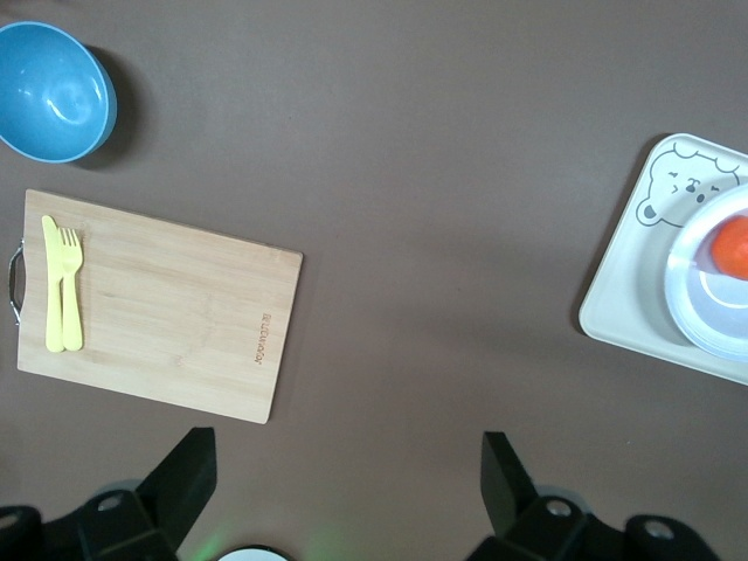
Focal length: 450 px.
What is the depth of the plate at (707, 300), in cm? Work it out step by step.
Physical size ≈ 19.3 cm
Edges: (706, 205), (706, 351)
Apparent size = 351 - 205 = 146 px
Distance = focal length × physical size / apparent size = 450 × 19.3 / 146 = 59.5 cm
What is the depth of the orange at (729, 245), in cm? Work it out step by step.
Physical size ≈ 6.4 cm
Edges: (729, 221), (729, 275)
Apparent size = 275 - 221 = 54 px
Distance = focal length × physical size / apparent size = 450 × 6.4 / 54 = 53.3 cm
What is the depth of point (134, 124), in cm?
52.0
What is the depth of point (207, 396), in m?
0.597
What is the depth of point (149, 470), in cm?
63.5
